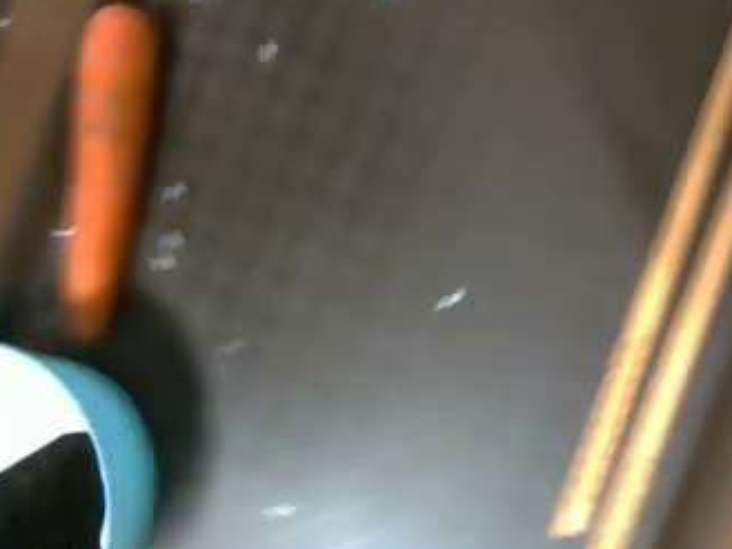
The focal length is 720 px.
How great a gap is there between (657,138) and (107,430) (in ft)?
0.739

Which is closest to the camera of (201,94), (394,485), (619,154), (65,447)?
(65,447)

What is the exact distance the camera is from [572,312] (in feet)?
0.840

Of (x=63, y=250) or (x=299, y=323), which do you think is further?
(x=63, y=250)

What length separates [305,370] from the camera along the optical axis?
0.287 metres

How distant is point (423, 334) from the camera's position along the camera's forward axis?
0.273 metres

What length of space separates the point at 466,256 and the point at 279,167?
8.5 cm

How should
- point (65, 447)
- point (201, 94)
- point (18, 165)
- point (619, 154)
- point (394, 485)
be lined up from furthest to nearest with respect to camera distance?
point (18, 165), point (201, 94), point (394, 485), point (619, 154), point (65, 447)

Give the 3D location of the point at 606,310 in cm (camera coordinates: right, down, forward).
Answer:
(8.6, 1.3, 25.2)

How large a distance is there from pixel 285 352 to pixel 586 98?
15.0cm

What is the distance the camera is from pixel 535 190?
0.262 meters

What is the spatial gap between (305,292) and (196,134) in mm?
83

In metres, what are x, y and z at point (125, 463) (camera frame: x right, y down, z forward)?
(-0.088, 0.069, 0.280)

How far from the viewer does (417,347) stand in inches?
10.76

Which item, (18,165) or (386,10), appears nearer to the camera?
(386,10)

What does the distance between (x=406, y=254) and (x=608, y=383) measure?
0.288ft

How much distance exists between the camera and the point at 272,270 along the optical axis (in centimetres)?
29.3

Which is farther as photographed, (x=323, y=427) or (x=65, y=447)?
(x=323, y=427)

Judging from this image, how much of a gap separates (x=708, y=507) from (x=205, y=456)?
188 millimetres

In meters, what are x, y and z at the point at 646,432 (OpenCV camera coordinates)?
(0.097, 0.055, 0.246)

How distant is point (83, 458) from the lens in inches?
3.70

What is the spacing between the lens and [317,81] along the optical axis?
29.1 cm

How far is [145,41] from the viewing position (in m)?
0.300
